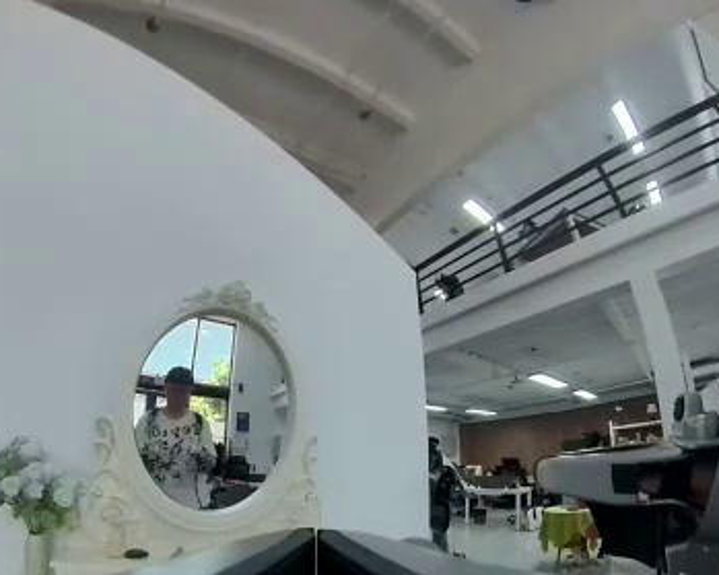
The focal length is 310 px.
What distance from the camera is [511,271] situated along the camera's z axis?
318.4cm

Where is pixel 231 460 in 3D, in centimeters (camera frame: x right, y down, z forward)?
(-34.1, 45.2, 69.8)

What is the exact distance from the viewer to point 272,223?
1.147m

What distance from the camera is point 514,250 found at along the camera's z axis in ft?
11.369

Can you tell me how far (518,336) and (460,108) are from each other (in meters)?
3.247

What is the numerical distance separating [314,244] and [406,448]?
87.4 centimetres

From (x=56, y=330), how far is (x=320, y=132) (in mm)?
5142

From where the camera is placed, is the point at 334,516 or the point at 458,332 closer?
the point at 334,516

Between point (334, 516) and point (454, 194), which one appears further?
point (454, 194)

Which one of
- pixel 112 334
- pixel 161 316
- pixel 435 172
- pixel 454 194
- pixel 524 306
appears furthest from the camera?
pixel 454 194

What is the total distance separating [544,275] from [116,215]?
309.5 centimetres

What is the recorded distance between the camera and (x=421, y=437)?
1.179 m

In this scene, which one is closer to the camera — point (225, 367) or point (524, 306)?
point (225, 367)

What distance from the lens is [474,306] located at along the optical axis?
3.242m

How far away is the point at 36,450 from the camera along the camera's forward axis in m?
0.388

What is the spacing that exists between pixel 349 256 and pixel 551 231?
269.1cm

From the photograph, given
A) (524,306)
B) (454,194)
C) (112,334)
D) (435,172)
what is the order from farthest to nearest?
(454,194)
(435,172)
(524,306)
(112,334)

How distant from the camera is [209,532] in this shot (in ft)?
1.786

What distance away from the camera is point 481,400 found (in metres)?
5.083

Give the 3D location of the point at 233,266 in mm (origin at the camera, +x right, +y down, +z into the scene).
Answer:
(-388, -77, 950)

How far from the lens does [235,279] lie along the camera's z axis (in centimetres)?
93.3

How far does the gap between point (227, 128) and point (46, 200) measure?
0.774m

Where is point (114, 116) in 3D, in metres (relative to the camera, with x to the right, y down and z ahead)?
(-0.842, -0.687, 0.935)
